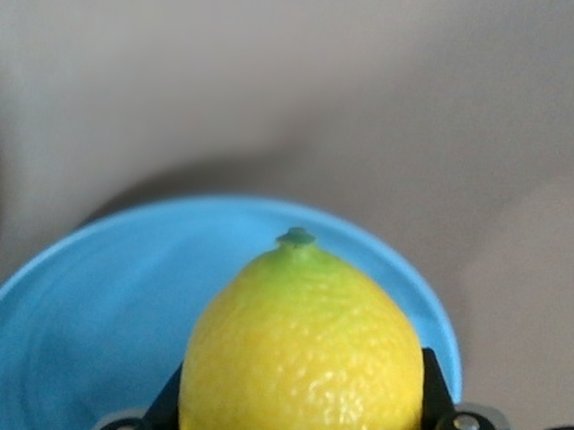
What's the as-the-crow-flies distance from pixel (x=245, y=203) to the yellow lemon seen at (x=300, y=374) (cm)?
9.7
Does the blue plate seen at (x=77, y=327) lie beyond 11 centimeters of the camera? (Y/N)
Y
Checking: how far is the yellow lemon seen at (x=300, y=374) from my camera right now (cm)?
11.6
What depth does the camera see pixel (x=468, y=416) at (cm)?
11.5
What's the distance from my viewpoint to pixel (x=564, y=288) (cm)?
24.3
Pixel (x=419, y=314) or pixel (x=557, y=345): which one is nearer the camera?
pixel (x=419, y=314)
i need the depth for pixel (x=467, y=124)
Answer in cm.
20.7
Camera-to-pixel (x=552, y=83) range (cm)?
20.1
